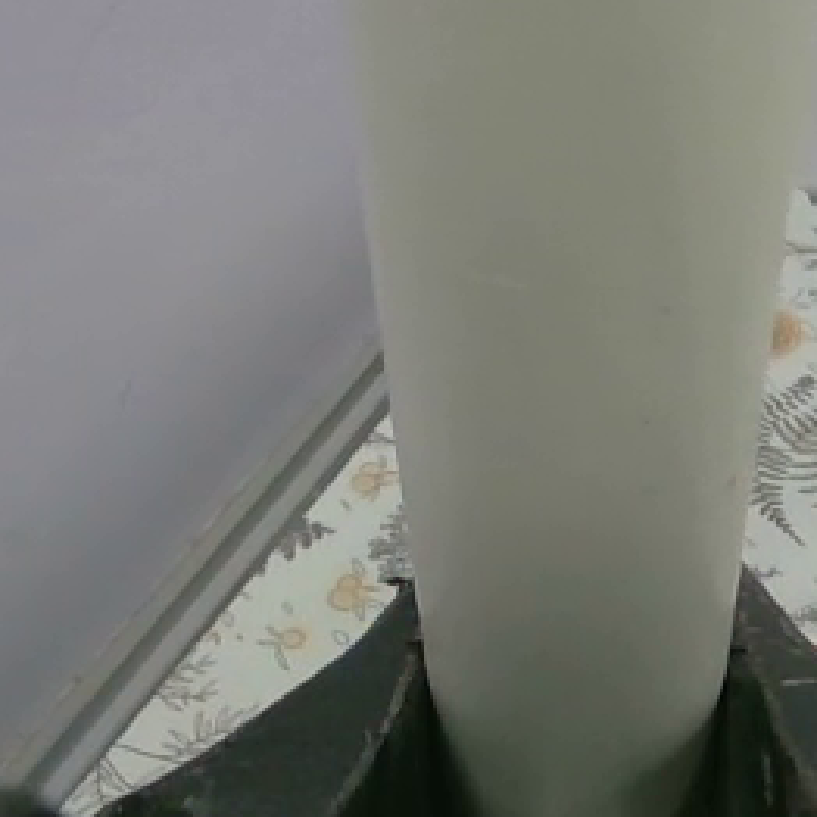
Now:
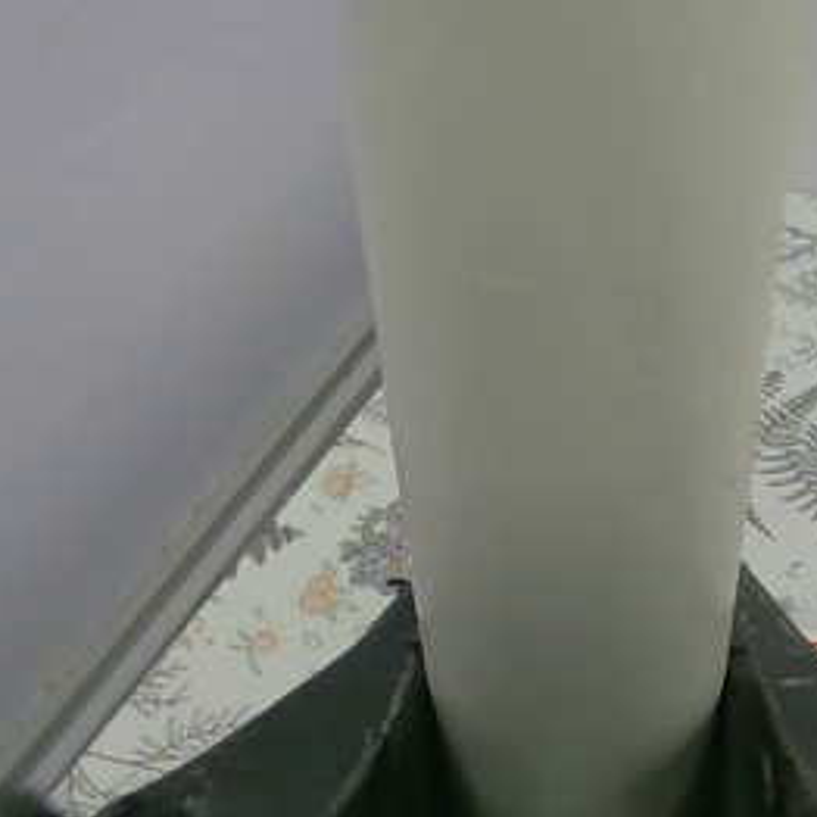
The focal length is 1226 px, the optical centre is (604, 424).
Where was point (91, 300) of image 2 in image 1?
[128, 294]
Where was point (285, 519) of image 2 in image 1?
[315, 516]
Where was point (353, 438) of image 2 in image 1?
[384, 436]
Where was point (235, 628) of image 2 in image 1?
[264, 624]
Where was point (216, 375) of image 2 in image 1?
[249, 371]
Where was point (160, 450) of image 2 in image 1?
[192, 444]
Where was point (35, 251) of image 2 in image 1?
[74, 244]
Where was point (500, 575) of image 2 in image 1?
moved
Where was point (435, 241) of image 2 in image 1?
moved
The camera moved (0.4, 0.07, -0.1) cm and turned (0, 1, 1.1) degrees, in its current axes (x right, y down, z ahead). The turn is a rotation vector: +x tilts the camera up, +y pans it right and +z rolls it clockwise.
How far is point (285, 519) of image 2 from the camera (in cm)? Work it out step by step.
Same point in image 1: (315, 516)
Lens distortion: small
Corrected for the turn = (315, 516) rotated by (0, -1, -1.1) degrees = (294, 522)
Parallax in x = 294 - 285 = 9 px, too small to triangulate
Depth ≈ 48.2 cm
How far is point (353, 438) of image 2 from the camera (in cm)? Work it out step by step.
Same point in image 1: (384, 436)
Lens distortion: small
Corrected for the turn = (384, 436) rotated by (0, -1, -1.1) degrees = (362, 440)
Parallax in x = 362 - 353 = 9 px, too small to triangulate
Depth ≈ 51.5 cm
